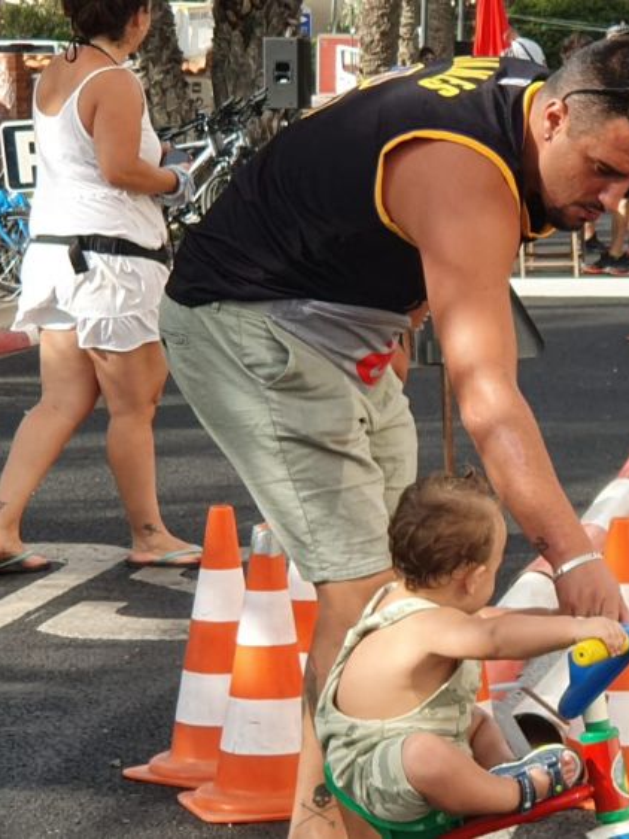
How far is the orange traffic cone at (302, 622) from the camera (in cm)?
516.4
